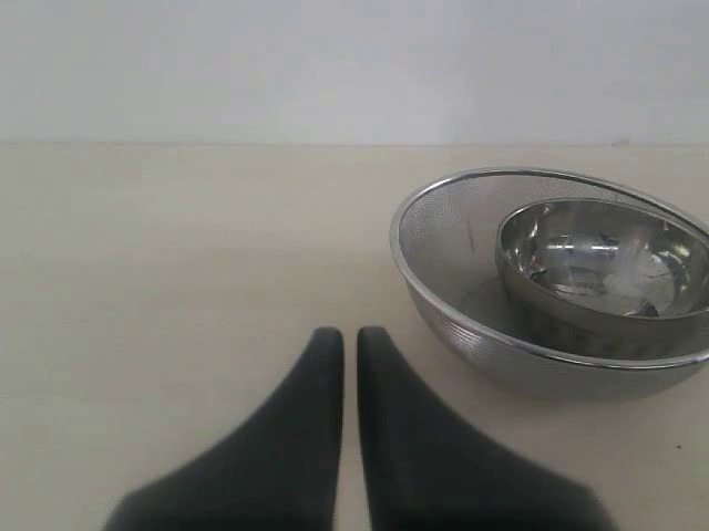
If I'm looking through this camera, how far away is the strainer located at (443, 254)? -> Approximately 38.3 cm
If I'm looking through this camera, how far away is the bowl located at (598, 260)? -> Approximately 36.0 cm
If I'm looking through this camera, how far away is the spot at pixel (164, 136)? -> Approximately 61.5 cm
